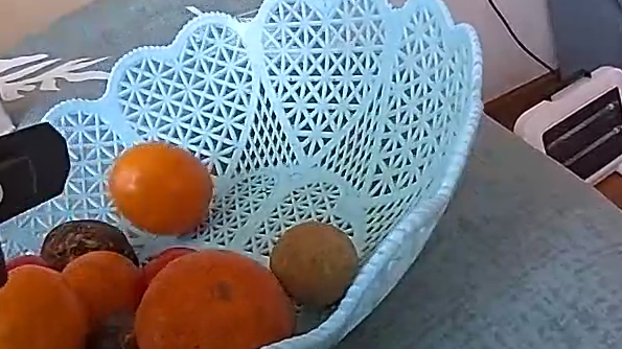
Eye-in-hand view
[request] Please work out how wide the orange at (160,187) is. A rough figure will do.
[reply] 4 centimetres
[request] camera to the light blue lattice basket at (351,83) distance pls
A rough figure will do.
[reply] 25 centimetres
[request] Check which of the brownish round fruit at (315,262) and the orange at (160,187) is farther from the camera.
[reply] the orange
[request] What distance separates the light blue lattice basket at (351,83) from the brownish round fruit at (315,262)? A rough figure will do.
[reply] 10 centimetres
